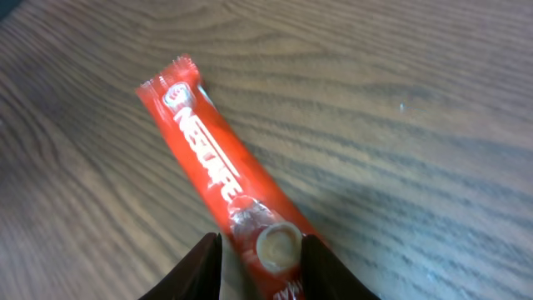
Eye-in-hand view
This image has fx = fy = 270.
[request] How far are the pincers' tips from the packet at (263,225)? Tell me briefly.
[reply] The packet at (263,225) sits 9 mm from the gripper's fingertips.
